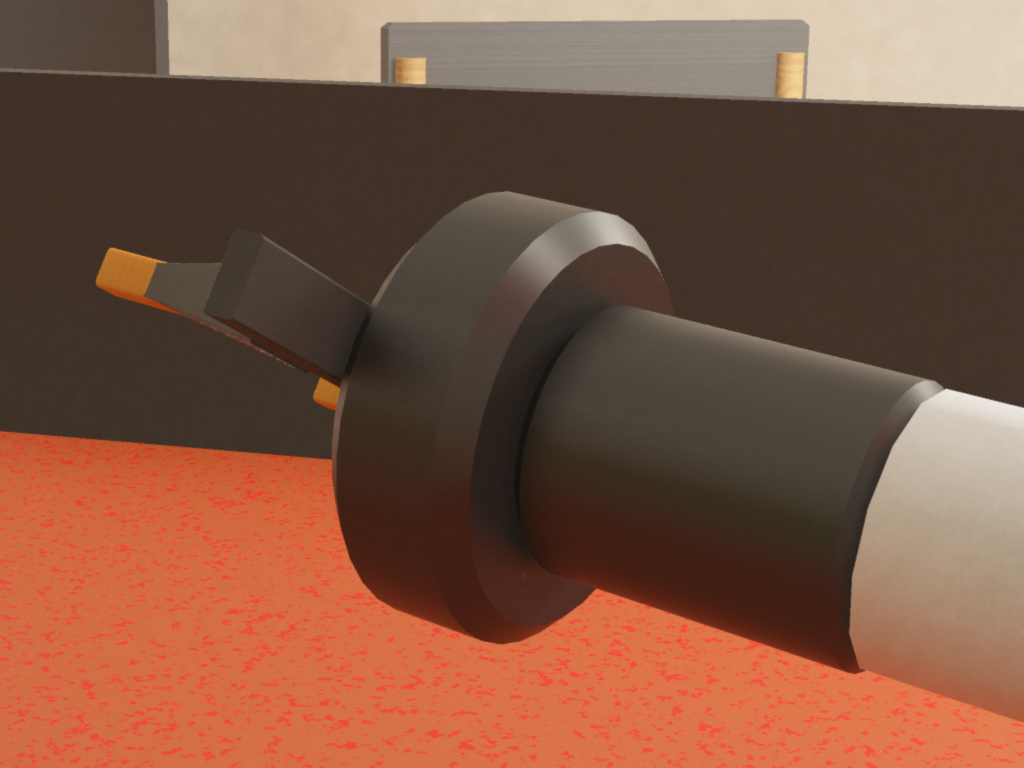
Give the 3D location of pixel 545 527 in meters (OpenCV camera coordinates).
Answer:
(0.005, 0.023, 0.315)

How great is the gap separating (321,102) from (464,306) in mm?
770

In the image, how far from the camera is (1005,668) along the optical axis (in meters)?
0.276

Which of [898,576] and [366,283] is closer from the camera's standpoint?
[898,576]

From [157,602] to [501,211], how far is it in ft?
1.605

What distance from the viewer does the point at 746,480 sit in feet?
0.961

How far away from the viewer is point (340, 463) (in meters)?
0.315

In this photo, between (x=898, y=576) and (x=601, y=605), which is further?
(x=601, y=605)

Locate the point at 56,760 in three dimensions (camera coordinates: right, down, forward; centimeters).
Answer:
(-14.9, 12.3, 63.4)

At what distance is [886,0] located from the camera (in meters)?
3.162

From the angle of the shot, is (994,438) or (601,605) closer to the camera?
(994,438)

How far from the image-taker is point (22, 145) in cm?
110.9

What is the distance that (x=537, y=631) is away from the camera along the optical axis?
1.126 feet

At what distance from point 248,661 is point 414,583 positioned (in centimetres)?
41.4

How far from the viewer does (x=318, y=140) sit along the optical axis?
1064mm

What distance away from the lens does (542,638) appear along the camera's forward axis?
0.747 m

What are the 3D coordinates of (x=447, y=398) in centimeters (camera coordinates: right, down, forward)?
(-1.0, 0.2, 30.4)

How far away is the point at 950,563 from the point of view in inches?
10.92

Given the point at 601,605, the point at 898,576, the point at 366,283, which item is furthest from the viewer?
the point at 366,283

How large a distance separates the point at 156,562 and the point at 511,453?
1.760ft

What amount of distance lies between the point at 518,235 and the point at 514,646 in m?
0.439

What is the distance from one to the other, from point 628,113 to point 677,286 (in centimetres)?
9.6

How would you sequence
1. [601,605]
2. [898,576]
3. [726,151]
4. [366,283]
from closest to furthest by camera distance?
[898,576] < [601,605] < [726,151] < [366,283]
